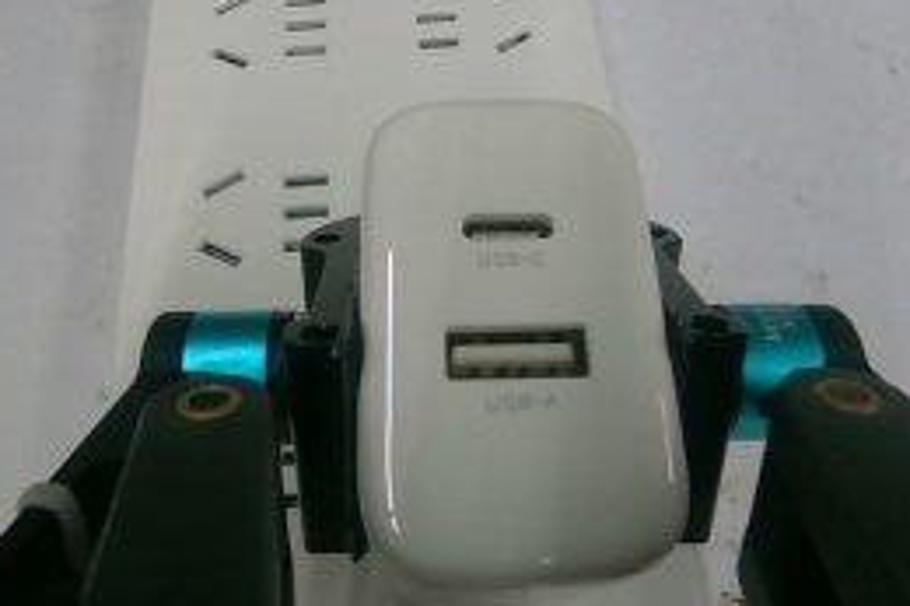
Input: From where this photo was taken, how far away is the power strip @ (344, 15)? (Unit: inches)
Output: around 5.8 in
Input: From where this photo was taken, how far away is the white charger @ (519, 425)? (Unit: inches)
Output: around 3.1 in
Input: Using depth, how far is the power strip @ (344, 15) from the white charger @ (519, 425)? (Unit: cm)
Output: around 10.1 cm
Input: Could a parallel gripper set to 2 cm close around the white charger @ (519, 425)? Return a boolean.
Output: false
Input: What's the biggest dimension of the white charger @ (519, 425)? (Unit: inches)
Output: around 2.2 in
